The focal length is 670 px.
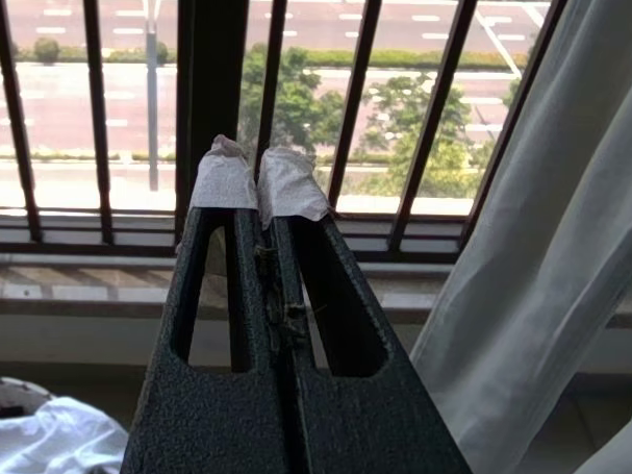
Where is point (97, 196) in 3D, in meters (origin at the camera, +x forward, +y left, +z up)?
(1.164, 0.390, 0.072)

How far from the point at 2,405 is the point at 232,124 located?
0.549 metres

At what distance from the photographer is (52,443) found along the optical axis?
0.864m

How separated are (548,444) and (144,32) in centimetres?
104.0

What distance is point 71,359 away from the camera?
1258 millimetres

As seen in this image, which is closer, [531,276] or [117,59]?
[531,276]

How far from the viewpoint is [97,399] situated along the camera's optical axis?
130.2 centimetres

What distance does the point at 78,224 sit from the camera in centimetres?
116.2

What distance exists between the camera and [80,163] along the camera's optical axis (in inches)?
43.59

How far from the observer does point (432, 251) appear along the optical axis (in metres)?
1.247

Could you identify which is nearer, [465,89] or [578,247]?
[578,247]

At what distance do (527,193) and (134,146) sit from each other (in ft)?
2.196

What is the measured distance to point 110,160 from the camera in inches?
43.39

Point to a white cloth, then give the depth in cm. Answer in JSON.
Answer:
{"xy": [28, 450], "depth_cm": 85.6}

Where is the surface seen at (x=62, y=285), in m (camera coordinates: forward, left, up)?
(1.135, 0.441, -0.086)

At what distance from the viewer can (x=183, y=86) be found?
101.2 centimetres

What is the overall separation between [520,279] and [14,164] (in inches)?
31.97

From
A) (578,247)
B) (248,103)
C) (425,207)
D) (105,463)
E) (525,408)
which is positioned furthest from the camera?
(425,207)
